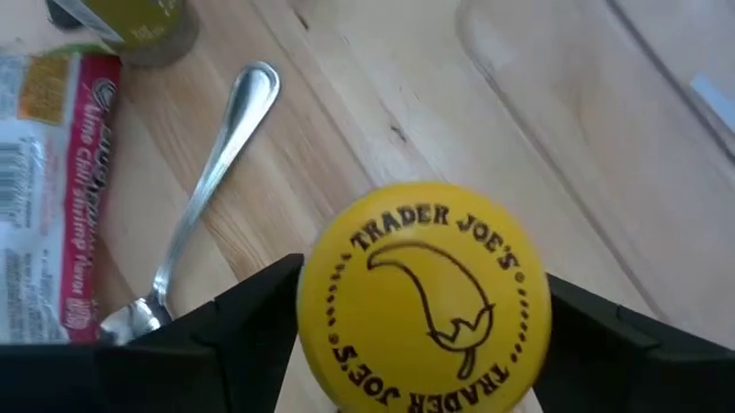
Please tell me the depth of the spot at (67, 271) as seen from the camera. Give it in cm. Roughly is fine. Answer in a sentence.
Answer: Its depth is about 15 cm.
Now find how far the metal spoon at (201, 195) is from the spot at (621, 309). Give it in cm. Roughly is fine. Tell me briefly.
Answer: About 17 cm.
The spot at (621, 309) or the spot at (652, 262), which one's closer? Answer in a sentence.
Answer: The spot at (621, 309) is the nearer one.
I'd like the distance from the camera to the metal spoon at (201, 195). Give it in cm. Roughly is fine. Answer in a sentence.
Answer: It's 18 cm away.
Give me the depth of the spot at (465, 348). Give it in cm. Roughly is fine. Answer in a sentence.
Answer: I'd say 7 cm.
